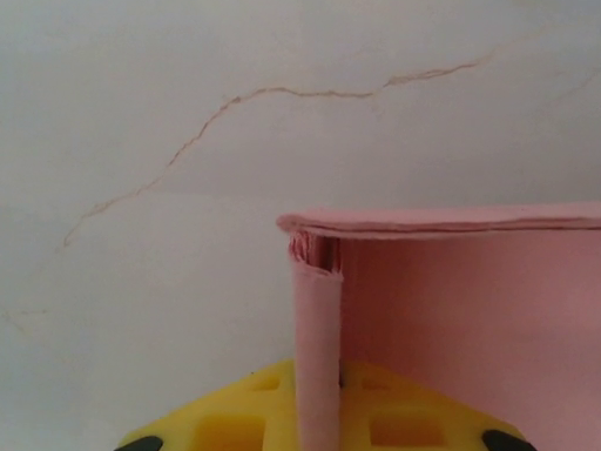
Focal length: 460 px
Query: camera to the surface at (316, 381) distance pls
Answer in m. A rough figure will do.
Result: That's 0.06 meters.
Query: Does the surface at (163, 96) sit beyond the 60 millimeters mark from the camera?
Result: Yes
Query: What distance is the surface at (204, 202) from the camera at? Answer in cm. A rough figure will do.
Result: It's 13 centimeters away.
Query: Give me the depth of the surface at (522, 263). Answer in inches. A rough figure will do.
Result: I'd estimate 4 inches.
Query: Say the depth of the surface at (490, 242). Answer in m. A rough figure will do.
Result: I'd estimate 0.11 meters.
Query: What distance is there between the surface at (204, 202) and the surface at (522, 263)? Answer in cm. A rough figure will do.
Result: Around 8 centimeters.
